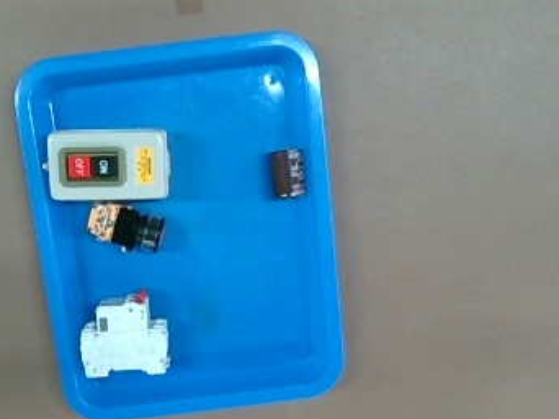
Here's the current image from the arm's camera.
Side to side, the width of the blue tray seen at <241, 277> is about 26 centimetres.
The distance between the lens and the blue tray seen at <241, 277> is 61 centimetres.
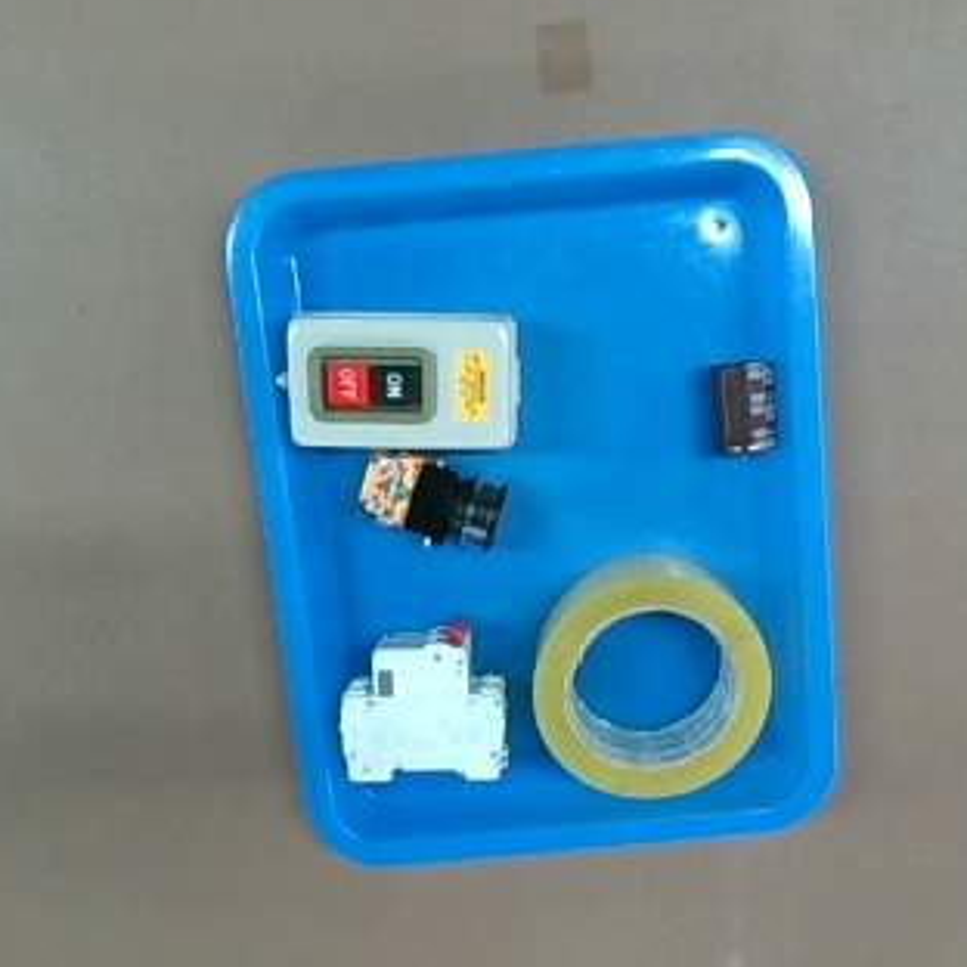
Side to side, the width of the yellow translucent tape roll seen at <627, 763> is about 11 centimetres.
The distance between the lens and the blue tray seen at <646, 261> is 57 centimetres.
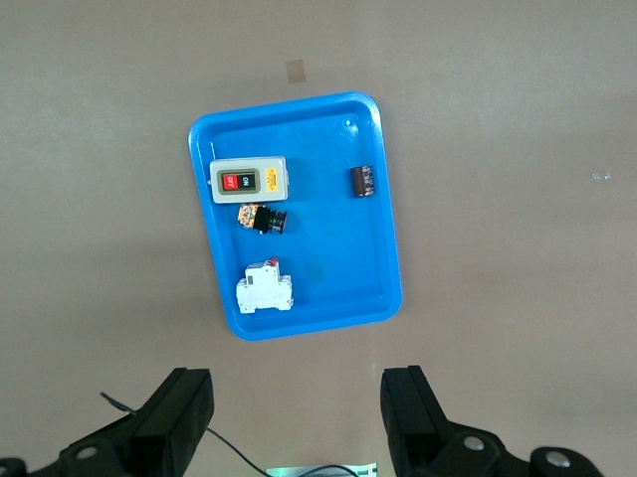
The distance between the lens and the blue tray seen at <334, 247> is 59 centimetres.
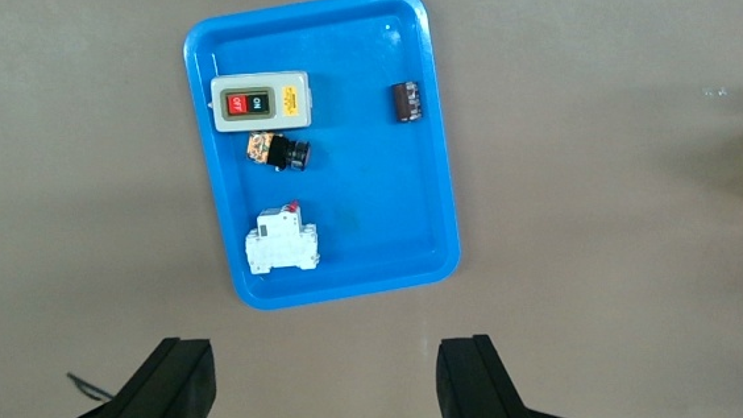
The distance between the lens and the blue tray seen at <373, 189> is 60 centimetres.
